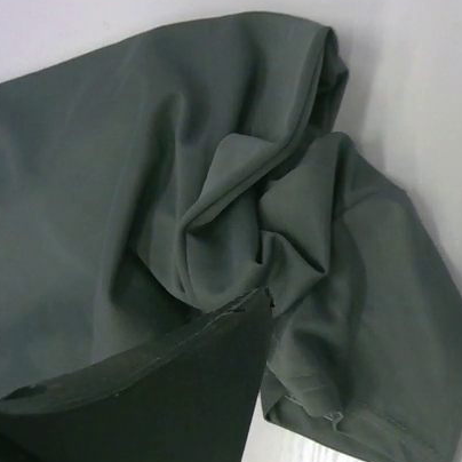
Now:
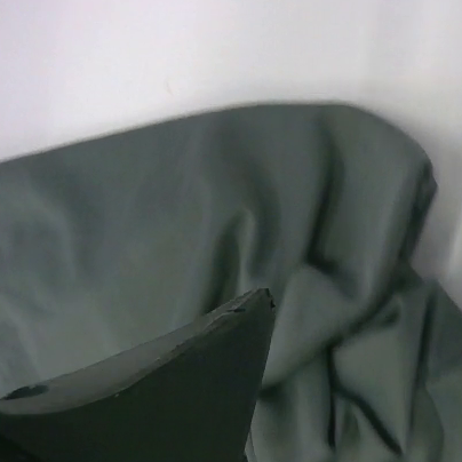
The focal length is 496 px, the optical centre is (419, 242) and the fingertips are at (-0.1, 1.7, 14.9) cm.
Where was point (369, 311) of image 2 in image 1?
[289, 161]
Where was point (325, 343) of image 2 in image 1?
[251, 189]
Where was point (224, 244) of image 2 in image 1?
[160, 122]
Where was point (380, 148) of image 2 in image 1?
[294, 38]
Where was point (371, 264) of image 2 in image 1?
[289, 124]
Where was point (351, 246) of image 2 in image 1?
[273, 117]
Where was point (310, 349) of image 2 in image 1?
[238, 192]
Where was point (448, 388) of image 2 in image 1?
[363, 221]
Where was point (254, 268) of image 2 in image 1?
[187, 138]
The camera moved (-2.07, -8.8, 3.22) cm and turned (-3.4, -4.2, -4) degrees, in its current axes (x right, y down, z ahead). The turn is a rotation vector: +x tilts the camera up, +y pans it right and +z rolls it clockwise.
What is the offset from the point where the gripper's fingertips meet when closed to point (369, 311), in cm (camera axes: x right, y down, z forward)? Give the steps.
Match in image 1: (289, 161)
Lens distortion: small
Without the rotation = (289, 161) rotated by (3.4, 4.2, 4) degrees = (333, 124)
Shift in y = 124 - 311 = -187 px
Pixels from centre = 124 - 242 = -118 px
Depth = (focal length · move down - pixels from centre · move ahead) / shift = (496 · (-8.8) - (-118) · 3.22) / (-187) = (-4364.8 - (-379.96)) / (-187) = -3984.84 / (-187) = 21.3 cm
Right of the camera = (x - centre x) · depth / focal length = (369 - 419) · 21.3 / 496 = -2.1 cm
Down from the camera = (y - centre y) · depth / focal length = (311 - 242) · 21.3 / 496 = 3.0 cm
Offset = (right, down, depth) - fingertips = (-2.1, 3.0, 21.3) - (-0.1, 1.7, 14.9) = (-2.0, 1.3, 6.4) cm
Is that point where the fingertips would close? no
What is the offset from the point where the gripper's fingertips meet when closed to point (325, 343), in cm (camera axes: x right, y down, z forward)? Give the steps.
Match in image 1: (251, 189)
Lens distortion: small
Without the rotation = (251, 189) rotated by (3.4, 4.2, 4) degrees = (294, 150)
Shift in y = 150 - 343 = -193 px
Pixels from centre = 150 - 242 = -92 px
Depth = (focal length · move down - pixels from centre · move ahead) / shift = (496 · (-8.8) - (-92) · 3.22) / (-193) = (-4364.8 - (-296.24)) / (-193) = -4068.56 / (-193) = 21.1 cm
Right of the camera = (x - centre x) · depth / focal length = (325 - 419) · 21.1 / 496 = -4.0 cm
Down from the camera = (y - centre y) · depth / focal length = (343 - 242) · 21.1 / 496 = 4.3 cm
Offset = (right, down, depth) - fingertips = (-4.0, 4.3, 21.1) - (-0.1, 1.7, 14.9) = (-3.9, 2.6, 6.2) cm
Is that point where the fingertips would close? no
